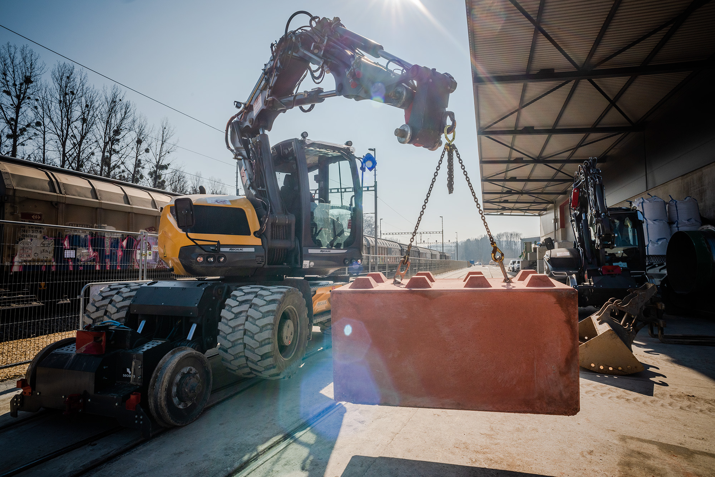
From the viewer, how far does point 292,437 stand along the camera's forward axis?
10.2 feet

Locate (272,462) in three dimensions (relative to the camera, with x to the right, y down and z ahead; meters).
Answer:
(-0.64, 1.70, 2.72)

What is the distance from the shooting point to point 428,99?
13.2 feet

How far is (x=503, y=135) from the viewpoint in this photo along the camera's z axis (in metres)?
15.5

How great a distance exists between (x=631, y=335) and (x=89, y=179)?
1219 centimetres

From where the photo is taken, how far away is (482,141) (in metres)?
16.3

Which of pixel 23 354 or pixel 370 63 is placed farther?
pixel 23 354

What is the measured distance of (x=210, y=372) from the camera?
358 cm

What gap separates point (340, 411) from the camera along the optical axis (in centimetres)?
367

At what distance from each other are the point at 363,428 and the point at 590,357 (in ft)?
11.3

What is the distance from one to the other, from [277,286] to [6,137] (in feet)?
65.8

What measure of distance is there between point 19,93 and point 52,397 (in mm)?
21208

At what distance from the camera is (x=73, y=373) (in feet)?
10.1

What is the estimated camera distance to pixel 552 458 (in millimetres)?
2699

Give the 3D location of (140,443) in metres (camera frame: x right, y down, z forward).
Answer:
(-1.83, 1.72, 3.02)

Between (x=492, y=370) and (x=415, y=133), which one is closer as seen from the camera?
(x=492, y=370)

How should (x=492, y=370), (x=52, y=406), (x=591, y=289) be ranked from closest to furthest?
1. (x=492, y=370)
2. (x=52, y=406)
3. (x=591, y=289)

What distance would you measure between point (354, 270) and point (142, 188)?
7.01 meters

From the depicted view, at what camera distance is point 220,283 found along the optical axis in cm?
429

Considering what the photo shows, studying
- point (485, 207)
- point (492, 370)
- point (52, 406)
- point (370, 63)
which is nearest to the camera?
point (492, 370)

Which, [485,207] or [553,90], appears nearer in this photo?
[553,90]

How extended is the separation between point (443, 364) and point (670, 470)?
183 cm

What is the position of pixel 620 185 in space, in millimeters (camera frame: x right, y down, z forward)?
(12836, -2565, 17547)
